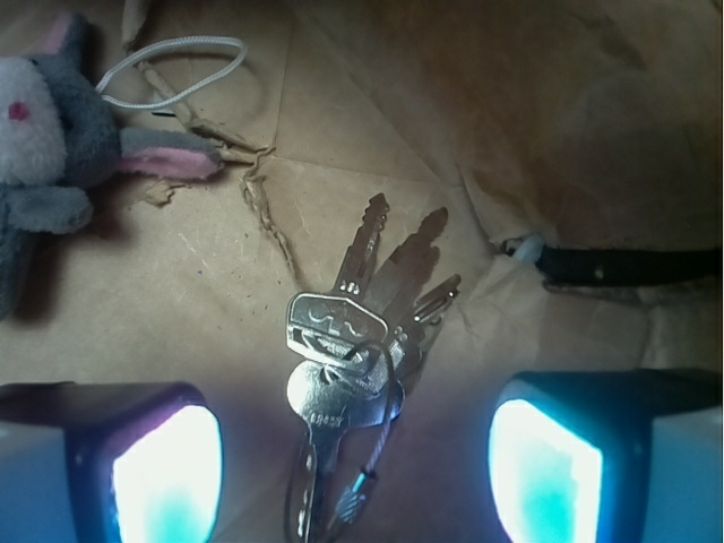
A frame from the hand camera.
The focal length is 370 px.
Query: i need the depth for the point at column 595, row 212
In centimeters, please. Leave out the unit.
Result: 8
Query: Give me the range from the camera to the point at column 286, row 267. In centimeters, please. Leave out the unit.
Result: 11
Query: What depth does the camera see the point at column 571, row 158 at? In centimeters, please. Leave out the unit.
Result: 9
